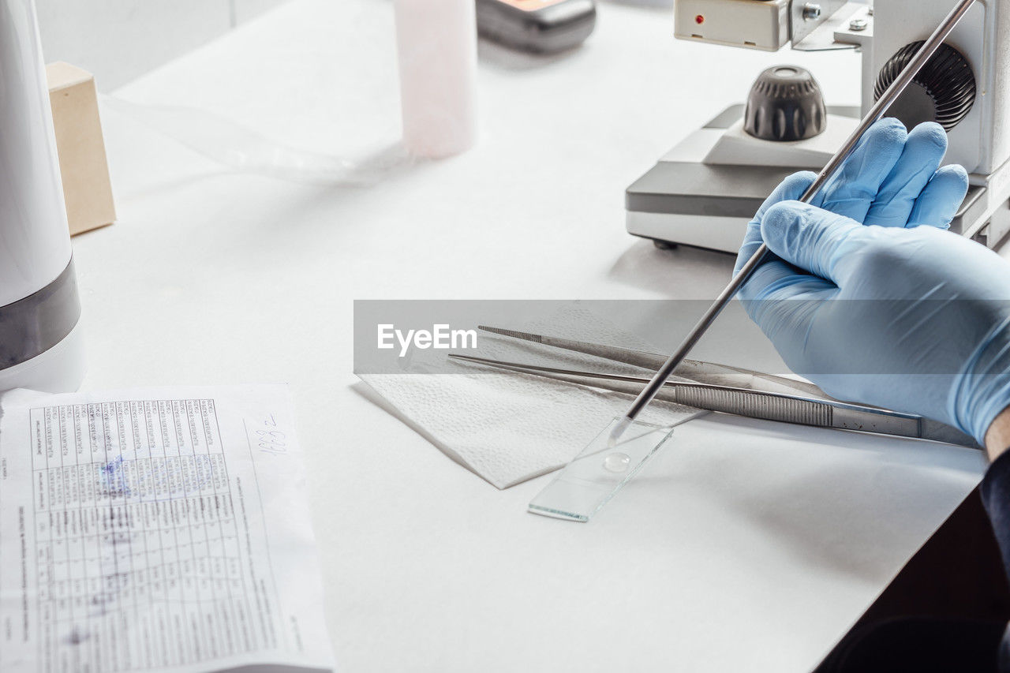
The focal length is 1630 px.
width (the black ribbed knob near (930, 87)): 5 centimeters
breadth of the laboratory instrument near (728, 390): 2 centimeters
